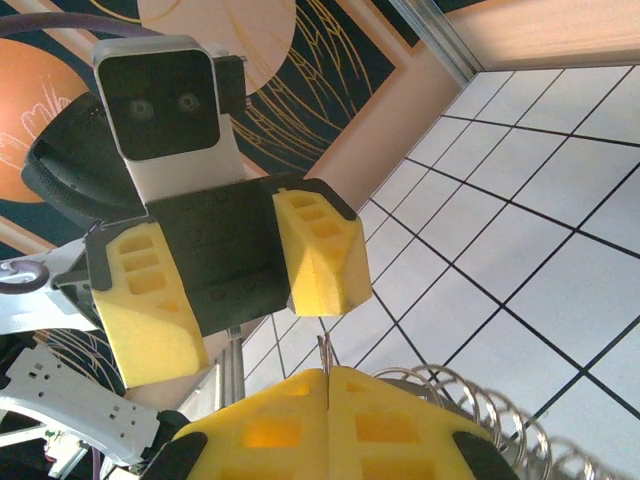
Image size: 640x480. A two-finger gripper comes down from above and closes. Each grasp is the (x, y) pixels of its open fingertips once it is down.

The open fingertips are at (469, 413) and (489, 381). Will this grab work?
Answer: Yes

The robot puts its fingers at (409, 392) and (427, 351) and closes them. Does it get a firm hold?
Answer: No

